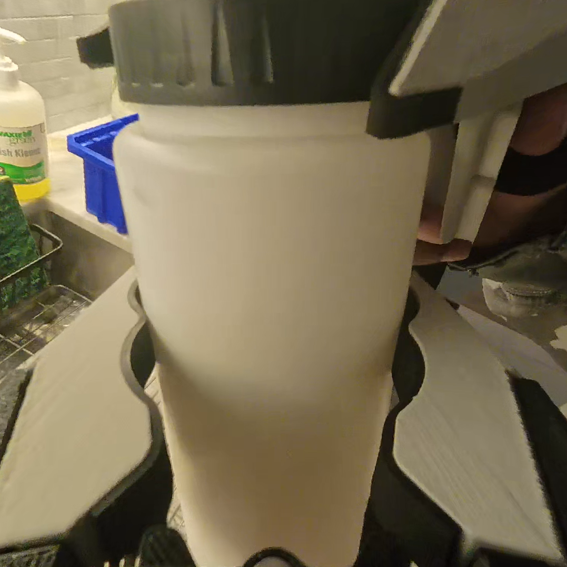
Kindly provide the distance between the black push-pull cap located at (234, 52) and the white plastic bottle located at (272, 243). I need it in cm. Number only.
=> 3.0
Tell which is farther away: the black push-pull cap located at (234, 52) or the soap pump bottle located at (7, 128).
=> soap pump bottle
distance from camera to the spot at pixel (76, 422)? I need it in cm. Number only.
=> 7.5
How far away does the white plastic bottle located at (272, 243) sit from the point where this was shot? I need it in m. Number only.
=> 0.077
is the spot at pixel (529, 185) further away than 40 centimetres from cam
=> no
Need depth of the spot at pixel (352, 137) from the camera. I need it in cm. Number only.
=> 7.4
